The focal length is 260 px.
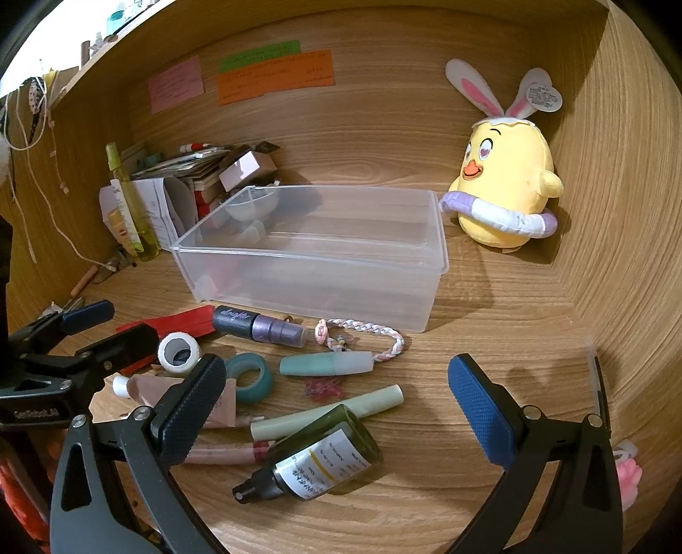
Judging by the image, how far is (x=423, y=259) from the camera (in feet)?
1.00

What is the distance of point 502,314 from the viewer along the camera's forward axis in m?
0.23

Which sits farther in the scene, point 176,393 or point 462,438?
point 462,438

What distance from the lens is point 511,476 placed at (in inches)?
1.60

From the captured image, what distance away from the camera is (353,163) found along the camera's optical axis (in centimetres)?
40.2

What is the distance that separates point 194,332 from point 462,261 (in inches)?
12.28

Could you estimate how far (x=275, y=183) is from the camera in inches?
15.40

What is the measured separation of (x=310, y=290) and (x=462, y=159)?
33.3 cm

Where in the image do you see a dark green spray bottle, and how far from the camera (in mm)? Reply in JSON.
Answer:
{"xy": [315, 458], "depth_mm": 110}

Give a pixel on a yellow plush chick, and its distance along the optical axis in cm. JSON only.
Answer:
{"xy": [507, 191], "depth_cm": 23.3}

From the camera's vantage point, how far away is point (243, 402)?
17.8 centimetres

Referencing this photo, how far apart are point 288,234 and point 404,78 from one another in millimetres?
302

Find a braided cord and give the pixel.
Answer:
[362,335]

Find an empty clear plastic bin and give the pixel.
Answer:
(315, 260)

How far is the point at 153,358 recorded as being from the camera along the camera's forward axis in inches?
8.18

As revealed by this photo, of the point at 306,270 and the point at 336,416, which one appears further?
the point at 306,270

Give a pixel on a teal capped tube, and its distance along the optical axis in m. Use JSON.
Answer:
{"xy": [328, 364], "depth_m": 0.191}

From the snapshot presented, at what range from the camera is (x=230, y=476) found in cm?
13.5

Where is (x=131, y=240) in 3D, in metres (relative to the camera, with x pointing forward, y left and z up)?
(0.349, 0.352, 0.075)

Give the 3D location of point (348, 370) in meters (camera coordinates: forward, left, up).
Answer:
(0.187, -0.010, -0.064)

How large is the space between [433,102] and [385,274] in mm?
313
